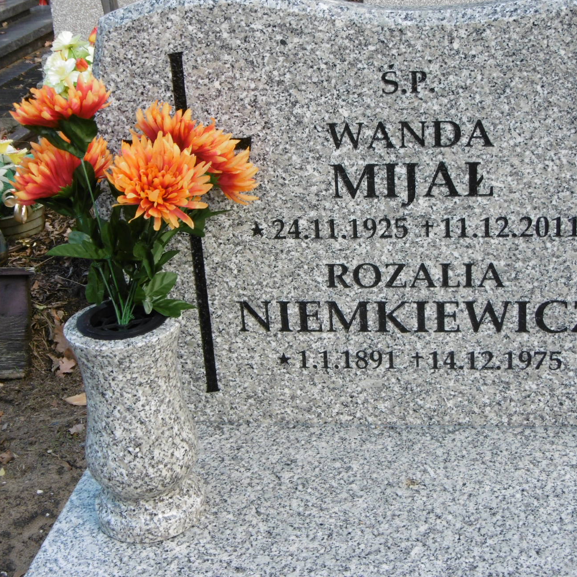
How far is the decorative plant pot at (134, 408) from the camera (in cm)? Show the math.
Opposite edges: (102, 304), (138, 542)
Actual size: about 31.9 cm
Apparent size = sqrt((138 - 102)^2 + (542 - 304)^2) = 241 px
Focal length: about 1130 px
Depth = focal length * actual size / apparent size = 1130 * 31.9 / 241 = 149.6 cm
